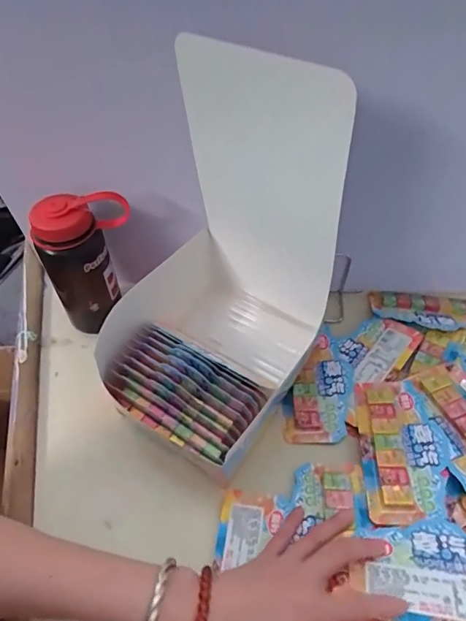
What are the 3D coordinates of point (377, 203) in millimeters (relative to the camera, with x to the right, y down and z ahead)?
(156, -115, 465)

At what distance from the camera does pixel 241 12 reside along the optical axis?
251mm

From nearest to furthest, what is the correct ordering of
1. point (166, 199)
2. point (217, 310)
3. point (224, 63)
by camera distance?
point (224, 63), point (166, 199), point (217, 310)

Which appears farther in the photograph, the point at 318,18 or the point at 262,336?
the point at 262,336

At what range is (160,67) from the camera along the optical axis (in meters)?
0.25

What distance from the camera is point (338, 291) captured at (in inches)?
21.99

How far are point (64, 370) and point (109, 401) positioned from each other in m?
0.09

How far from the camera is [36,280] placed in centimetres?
56.9

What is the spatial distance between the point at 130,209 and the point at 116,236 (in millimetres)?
50

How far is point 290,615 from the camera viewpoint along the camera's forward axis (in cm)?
29.2

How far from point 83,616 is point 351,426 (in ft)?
0.95

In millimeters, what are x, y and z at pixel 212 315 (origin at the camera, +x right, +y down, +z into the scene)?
(-25, 6, 517)

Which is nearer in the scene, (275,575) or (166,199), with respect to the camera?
(275,575)

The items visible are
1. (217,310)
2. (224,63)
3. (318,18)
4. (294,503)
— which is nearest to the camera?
(224,63)

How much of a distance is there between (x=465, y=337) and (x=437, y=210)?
153 mm

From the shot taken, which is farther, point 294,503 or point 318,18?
point 294,503

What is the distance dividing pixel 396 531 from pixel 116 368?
0.29 meters

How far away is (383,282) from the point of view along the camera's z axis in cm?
56.0

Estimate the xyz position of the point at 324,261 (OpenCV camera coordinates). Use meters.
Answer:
(0.100, -0.054, 0.470)

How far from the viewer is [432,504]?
0.38 m

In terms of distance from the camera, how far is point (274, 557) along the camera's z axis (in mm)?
338

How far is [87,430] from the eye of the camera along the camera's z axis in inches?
17.34
